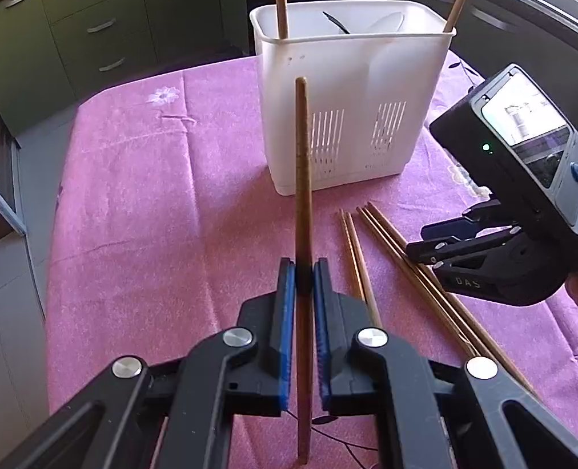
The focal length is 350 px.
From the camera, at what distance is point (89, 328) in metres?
0.248

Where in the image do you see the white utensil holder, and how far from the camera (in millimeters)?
(351, 96), 232 millimeters

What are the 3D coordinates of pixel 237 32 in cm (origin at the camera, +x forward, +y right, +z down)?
(158.6, -27.9, -103.4)

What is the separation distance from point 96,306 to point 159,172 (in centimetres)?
15.1

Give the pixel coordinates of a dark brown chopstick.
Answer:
(302, 176)

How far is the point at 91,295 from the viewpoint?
264 millimetres

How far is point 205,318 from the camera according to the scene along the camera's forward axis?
258 millimetres

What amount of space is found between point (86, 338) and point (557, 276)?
318 millimetres

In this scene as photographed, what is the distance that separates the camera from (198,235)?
0.976ft

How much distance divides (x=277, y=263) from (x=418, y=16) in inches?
9.25

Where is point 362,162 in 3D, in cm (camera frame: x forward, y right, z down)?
(30.1, 6.5, -6.3)

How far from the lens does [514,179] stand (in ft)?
0.436

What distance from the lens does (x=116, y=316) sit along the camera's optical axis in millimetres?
255

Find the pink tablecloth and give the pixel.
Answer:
(168, 221)

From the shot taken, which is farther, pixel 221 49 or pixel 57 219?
pixel 221 49

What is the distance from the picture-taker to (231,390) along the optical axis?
72 millimetres

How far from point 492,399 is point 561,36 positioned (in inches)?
30.94

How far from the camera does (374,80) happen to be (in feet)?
0.735

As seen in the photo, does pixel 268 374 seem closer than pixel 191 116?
Yes

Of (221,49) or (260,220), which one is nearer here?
(260,220)
